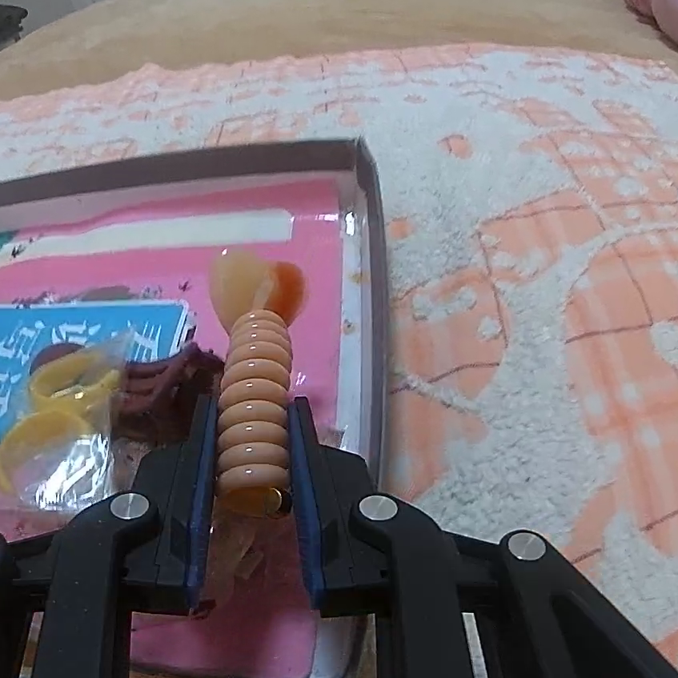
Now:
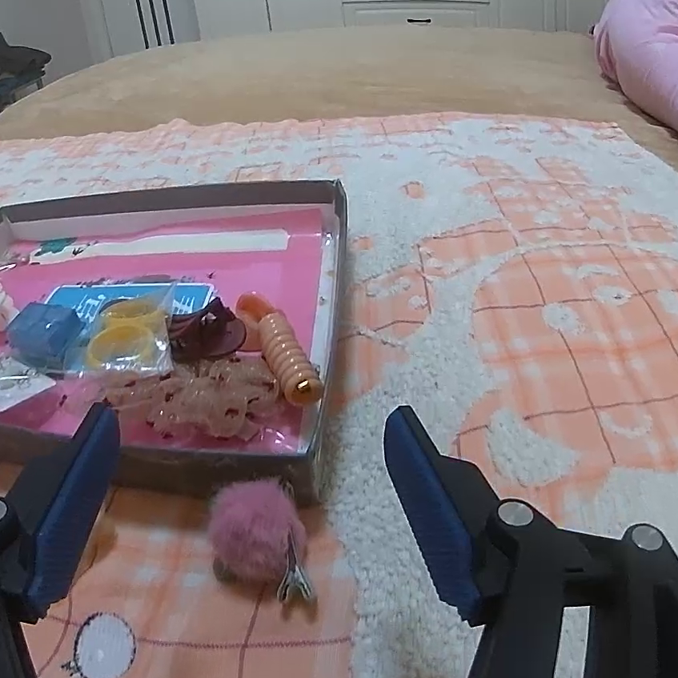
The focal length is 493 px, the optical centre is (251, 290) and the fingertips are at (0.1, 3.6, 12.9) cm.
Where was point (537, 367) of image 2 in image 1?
[654, 431]
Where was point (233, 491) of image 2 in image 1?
out of view
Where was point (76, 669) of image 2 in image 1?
out of view
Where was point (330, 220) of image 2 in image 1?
[351, 195]
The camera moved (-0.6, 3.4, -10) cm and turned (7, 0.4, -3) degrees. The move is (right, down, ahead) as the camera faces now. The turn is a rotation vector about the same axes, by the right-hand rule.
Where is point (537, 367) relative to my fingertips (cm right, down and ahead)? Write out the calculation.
Same point in image 1: (654, 431)
Lens distortion: too large to triangulate
Depth by eye ≈ 21.9 cm
Right of the camera ≈ 14.6 cm
Down from the camera ≈ 3.9 cm
From the fingertips = (right, down, depth) - fingertips = (14.6, 3.9, 21.9) - (0.1, 3.6, 12.9) = (14.5, 0.3, 9.0) cm
Between the fingers? no
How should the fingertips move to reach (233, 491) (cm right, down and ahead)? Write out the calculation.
Same point in image 1: out of view, so can't triangulate
Depth by eye ≈ 16.6 cm
Right of the camera ≈ -0.7 cm
Down from the camera ≈ 7.2 cm
From the fingertips = (right, down, depth) - fingertips = (-0.7, 7.2, 16.6) - (0.1, 3.6, 12.9) = (-0.8, 3.6, 3.7) cm
Between the fingers? no
